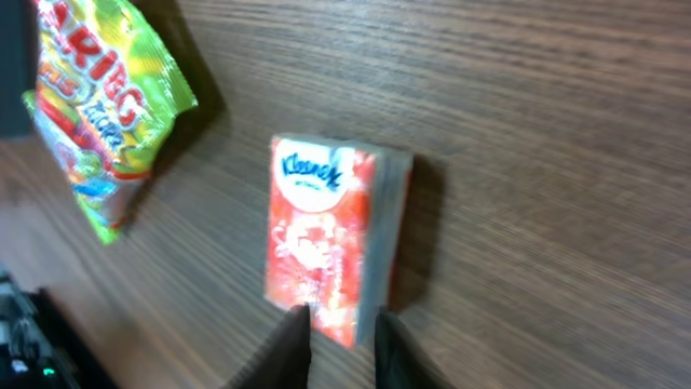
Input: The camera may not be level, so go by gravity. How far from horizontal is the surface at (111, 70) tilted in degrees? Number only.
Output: 18
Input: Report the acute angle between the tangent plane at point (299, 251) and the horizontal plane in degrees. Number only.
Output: 1
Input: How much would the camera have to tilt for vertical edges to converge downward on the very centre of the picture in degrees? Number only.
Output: 35
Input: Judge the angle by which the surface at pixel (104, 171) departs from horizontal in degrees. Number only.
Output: 32
